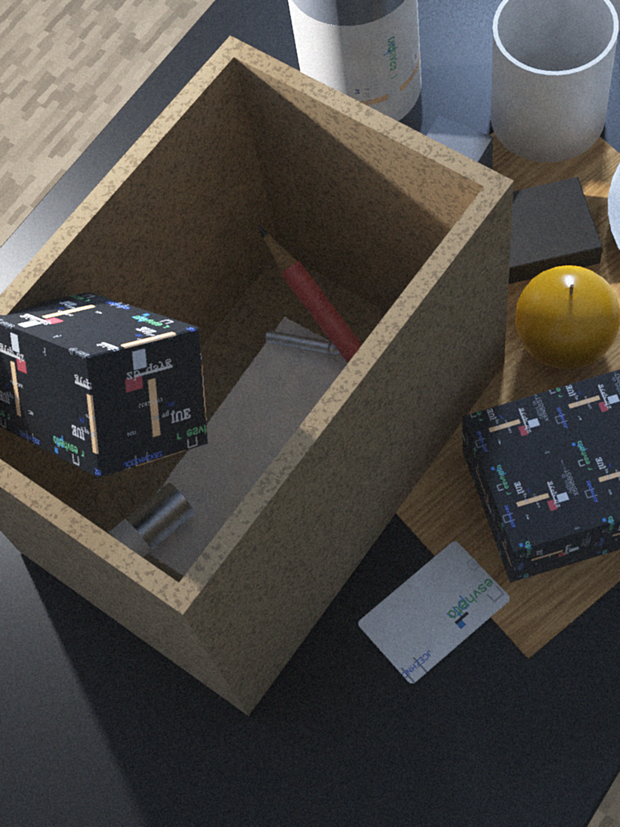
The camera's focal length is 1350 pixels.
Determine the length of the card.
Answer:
approx. 3.4 in
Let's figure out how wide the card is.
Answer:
approx. 2.1 in
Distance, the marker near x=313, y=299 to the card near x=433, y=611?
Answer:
approx. 8.5 in
